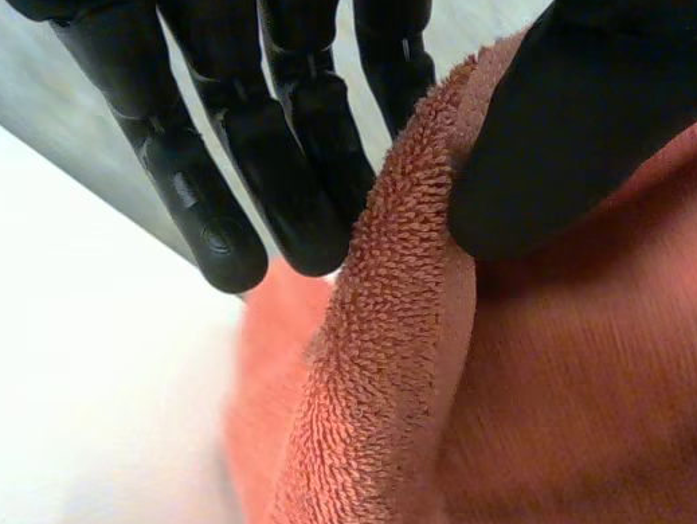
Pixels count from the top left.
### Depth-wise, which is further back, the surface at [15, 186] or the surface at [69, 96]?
surface at [69, 96]

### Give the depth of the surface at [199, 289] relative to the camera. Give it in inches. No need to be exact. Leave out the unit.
18

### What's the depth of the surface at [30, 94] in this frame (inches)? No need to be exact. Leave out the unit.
18

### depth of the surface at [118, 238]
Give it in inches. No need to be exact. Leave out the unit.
17

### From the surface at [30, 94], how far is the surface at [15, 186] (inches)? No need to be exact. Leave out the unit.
4

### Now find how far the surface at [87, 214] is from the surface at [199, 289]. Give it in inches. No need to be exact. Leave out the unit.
4

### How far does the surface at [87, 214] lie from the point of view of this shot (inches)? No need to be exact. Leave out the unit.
17

